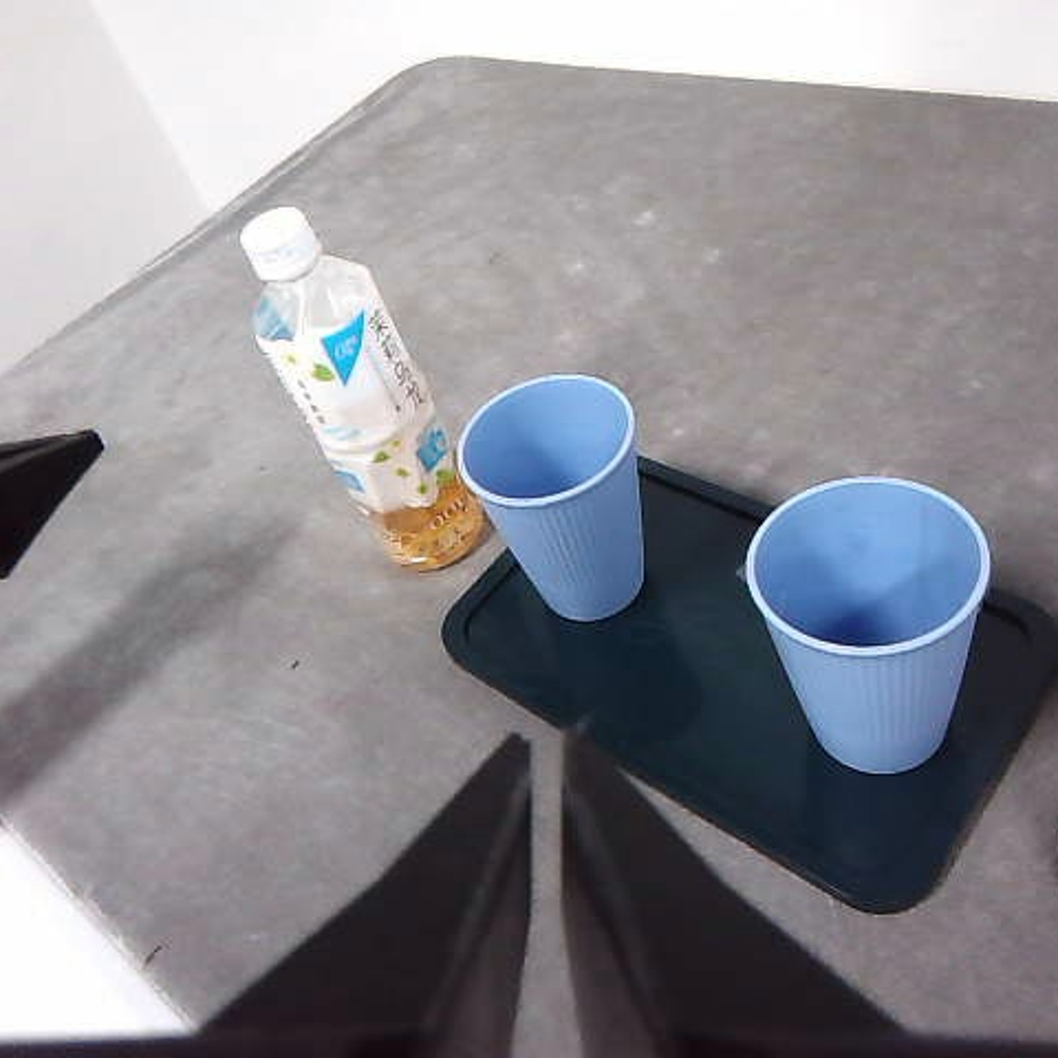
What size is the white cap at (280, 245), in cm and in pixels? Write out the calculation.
Real size: about 3.1 cm
Edge pixels: (264, 212), (297, 277)
Size in the image = sqrt((297 - 264)^2 + (277 - 212)^2) = 73 px
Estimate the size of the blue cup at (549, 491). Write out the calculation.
Real size: about 11.7 cm
Edge pixels: (542, 378), (558, 613)
Size in the image = sqrt((558 - 542)^2 + (613 - 378)^2) = 236 px
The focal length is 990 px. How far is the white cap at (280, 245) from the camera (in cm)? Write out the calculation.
Depth = focal length * real size / size in the image = 990 * 3.1 / 73 = 42.0 cm
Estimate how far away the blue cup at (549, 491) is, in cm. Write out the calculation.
Depth = focal length * real size / size in the image = 990 * 11.7 / 236 = 49.1 cm
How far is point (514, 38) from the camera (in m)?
0.94
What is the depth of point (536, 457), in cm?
48.6
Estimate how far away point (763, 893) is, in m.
0.40
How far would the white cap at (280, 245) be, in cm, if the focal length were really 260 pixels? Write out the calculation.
Depth = focal length * real size / size in the image = 260 * 3.1 / 73 = 11.0 cm
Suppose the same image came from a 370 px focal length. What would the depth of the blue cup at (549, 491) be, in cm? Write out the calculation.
Depth = focal length * real size / size in the image = 370 * 11.7 / 236 = 18.3 cm
